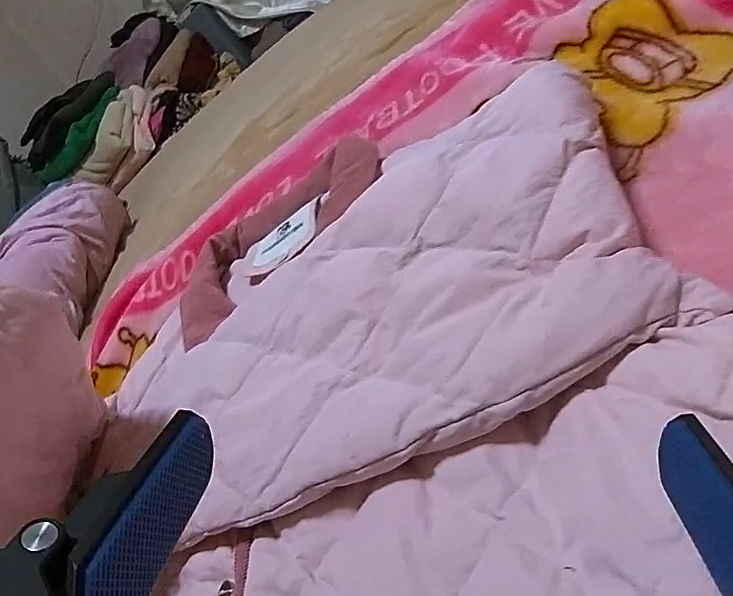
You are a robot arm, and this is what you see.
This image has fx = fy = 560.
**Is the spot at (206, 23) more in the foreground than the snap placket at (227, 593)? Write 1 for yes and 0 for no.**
0

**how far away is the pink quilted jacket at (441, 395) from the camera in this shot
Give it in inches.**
8.7 inches

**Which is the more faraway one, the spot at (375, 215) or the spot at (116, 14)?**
the spot at (116, 14)

